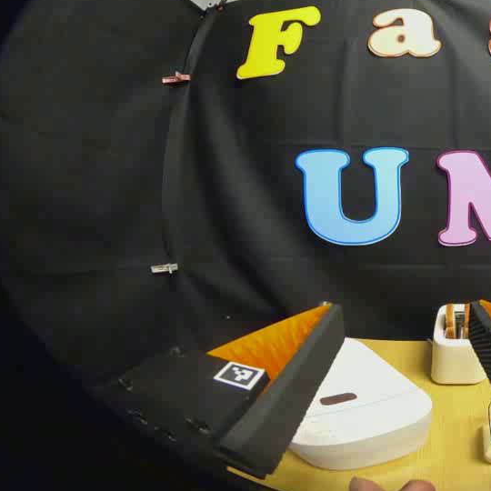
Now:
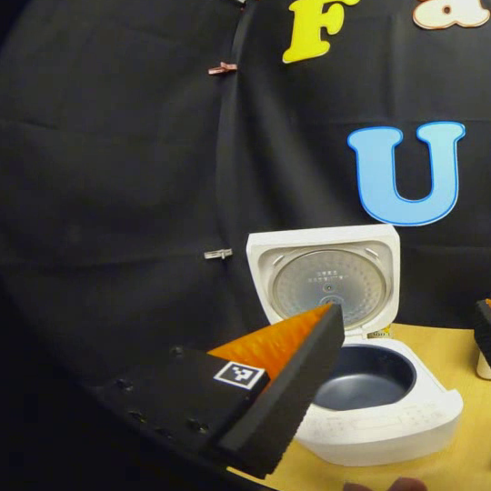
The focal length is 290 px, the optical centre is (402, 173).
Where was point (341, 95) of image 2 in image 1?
[292, 116]
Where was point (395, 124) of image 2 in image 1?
[343, 147]
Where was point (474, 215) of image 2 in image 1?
[415, 236]
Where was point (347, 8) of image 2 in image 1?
[306, 28]
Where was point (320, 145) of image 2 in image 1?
[268, 163]
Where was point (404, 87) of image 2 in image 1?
[353, 112]
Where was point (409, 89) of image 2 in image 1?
[358, 114]
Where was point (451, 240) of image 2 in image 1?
[393, 258]
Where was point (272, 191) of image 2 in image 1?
[218, 206]
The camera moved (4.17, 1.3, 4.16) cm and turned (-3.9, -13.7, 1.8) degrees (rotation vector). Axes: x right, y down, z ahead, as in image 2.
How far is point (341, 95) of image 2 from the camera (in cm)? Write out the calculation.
In image 1: (292, 116)
Lens distortion: too large to triangulate
Depth ~ 83.5 cm
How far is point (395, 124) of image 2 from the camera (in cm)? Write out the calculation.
In image 1: (343, 147)
Lens distortion: too large to triangulate
Depth ~ 79.8 cm
